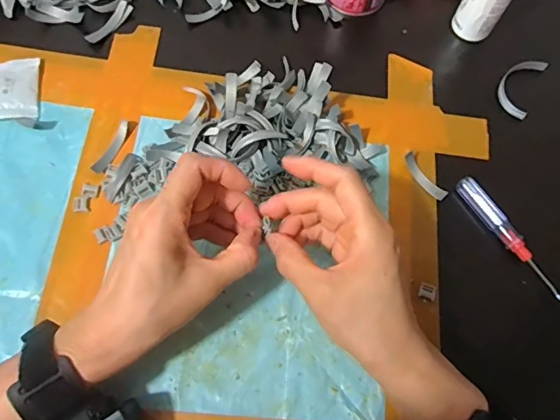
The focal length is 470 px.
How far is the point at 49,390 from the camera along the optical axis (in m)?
0.272

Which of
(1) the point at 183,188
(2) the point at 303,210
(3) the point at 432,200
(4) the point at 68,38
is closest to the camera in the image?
(1) the point at 183,188

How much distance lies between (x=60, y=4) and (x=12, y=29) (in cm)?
5.2

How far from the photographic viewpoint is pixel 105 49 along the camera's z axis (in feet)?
1.468

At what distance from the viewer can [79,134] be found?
408 millimetres

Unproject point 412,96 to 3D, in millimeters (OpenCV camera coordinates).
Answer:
(124, -105, 438)

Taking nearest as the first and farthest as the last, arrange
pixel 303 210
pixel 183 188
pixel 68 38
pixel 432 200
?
pixel 183 188 → pixel 303 210 → pixel 432 200 → pixel 68 38

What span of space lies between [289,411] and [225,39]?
0.346 meters

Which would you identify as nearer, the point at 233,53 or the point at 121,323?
the point at 121,323

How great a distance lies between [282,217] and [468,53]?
0.288 m

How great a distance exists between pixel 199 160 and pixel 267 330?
0.146 meters

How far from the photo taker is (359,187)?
290 mm

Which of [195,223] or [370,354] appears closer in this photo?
[370,354]

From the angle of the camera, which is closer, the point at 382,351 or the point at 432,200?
the point at 382,351

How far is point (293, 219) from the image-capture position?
1.088 feet

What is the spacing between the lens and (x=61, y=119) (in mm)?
413

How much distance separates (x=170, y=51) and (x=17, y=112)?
14.6 cm

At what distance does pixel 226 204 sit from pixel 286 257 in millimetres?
55

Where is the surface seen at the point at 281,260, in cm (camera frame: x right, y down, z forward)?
(0.1, 3.3, 30.5)

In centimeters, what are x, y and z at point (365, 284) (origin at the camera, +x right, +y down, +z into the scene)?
(5.1, 4.4, 28.0)

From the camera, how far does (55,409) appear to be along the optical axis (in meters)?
0.281

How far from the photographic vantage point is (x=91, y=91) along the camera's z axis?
424 millimetres

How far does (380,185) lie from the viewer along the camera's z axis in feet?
1.311
